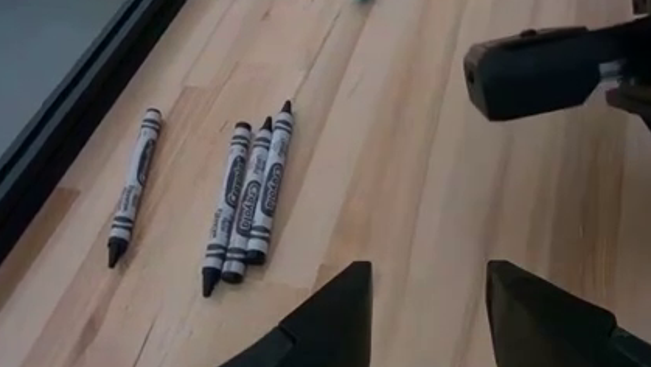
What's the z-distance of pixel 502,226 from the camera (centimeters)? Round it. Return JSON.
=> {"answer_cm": 20}
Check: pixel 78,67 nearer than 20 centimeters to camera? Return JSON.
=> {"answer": false}
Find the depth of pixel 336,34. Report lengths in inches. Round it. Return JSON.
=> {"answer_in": 12}
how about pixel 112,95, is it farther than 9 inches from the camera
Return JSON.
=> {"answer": true}
